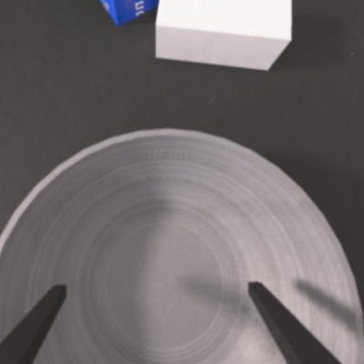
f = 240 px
Find the distance between the bowl near (167, 285) and the camera. Use inches. Tell me briefly.
5.6in or so.
What depth would a depth sensor at the camera report for the block near (223, 21), in inches? Tell me briefly.
About 5.4in from the camera.
Answer this for the image: the point at (111, 325) closer to the camera than the point at (29, 272)? True or false?
False
Do you think the point at (129, 255) or the point at (141, 27) is closer to the camera? Tell me briefly.
Pretty sure it's the point at (129, 255).
the depth at the point at (0, 229), in inches? Tell me briefly.
Roughly 5.4in.
